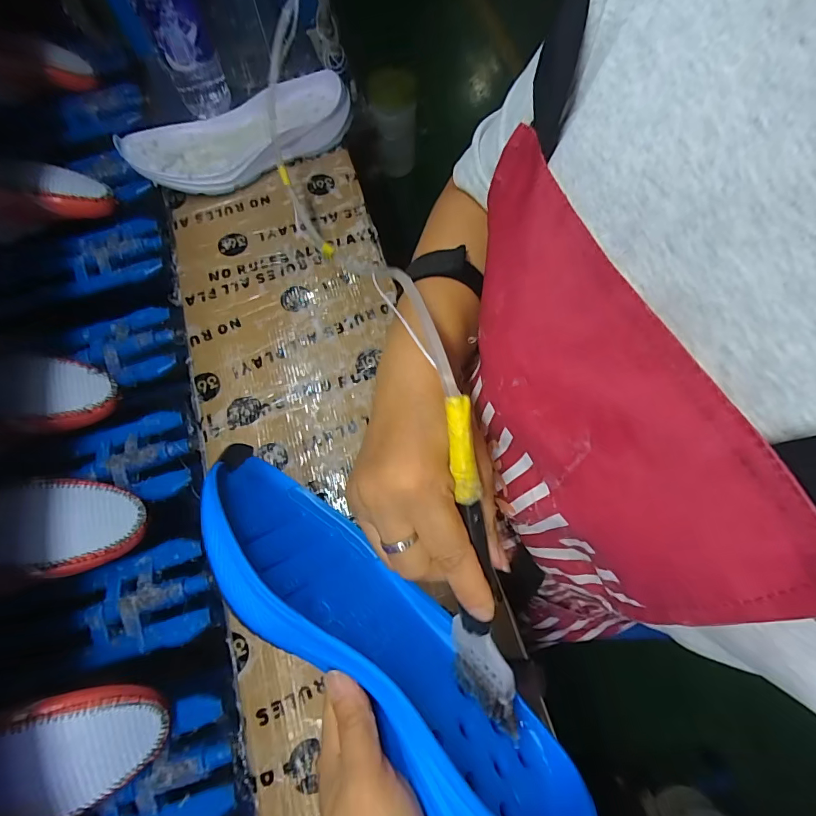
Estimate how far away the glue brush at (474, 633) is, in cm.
21.0
